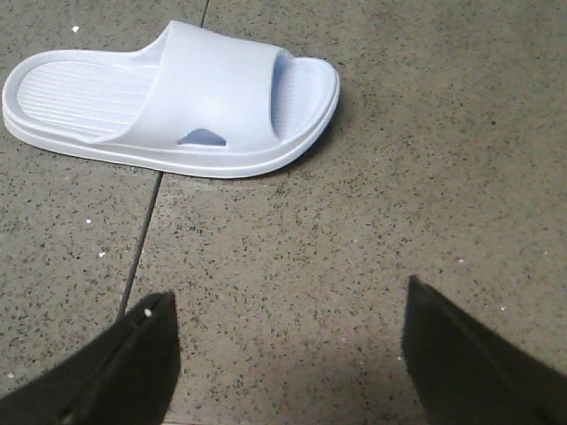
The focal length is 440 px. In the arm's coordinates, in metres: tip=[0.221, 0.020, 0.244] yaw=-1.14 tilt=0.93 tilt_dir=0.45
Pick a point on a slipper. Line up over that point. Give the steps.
Slipper: at (204, 104)
Spot straight below the gripper: (299, 403)
Error right in the image ~ -0.054 m
Error up in the image ~ 0.167 m
Image right, in the arm's axes = (cos(yaw), sin(yaw)) = (cos(-1.14), sin(-1.14)) = (0.418, -0.909)
Image up, in the arm's axes = (-sin(yaw), cos(yaw)) = (0.909, 0.418)
Move = error right * image right + error up * image up = -0.054 * (0.418, -0.909) + 0.167 * (0.909, 0.418) = (0.129, 0.119) m
Goal = tip + move = (0.221, 0.020) + (0.129, 0.119) = (0.350, 0.139) m
Length of the move = sqrt(0.129**2 + 0.119**2) = 0.176 m
Lined up before moving (within 0.02 m)? 0.176 >= 0.02, so no
